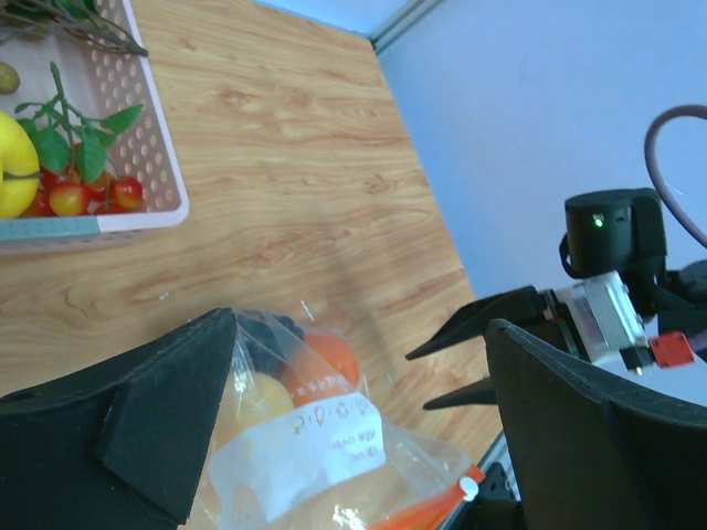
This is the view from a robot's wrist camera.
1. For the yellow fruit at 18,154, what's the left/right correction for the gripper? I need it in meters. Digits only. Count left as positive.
+0.209
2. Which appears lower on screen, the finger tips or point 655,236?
the finger tips
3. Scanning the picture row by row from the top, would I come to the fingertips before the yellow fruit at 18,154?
no
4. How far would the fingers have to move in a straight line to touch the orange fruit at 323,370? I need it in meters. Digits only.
0.168
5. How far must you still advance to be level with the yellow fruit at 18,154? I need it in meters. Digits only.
0.133
